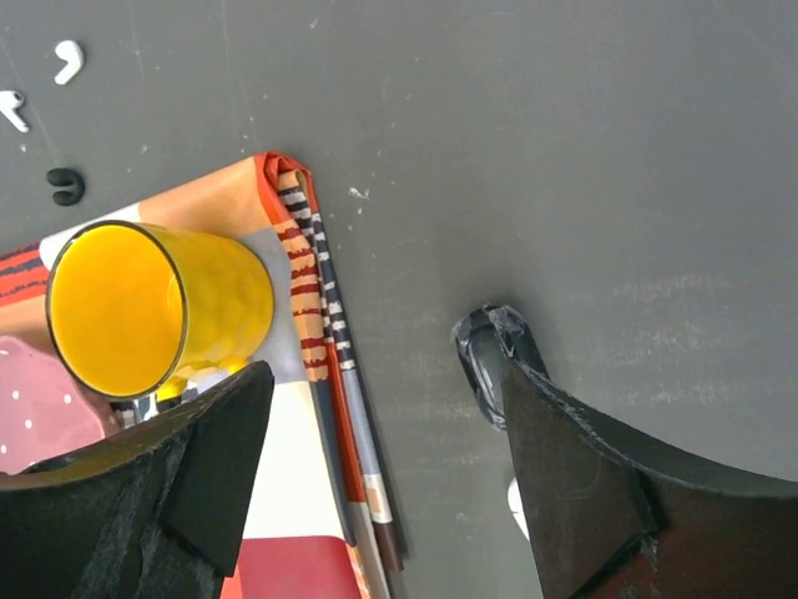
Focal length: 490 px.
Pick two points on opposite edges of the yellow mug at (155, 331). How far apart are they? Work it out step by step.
True span: about 8.2 cm
Edges: (146, 392), (171, 230)
Apparent span = sqrt((171 - 146)^2 + (392 - 230)^2) = 164 px
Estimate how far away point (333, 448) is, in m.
0.284
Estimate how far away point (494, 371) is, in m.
0.246
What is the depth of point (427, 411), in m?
0.282
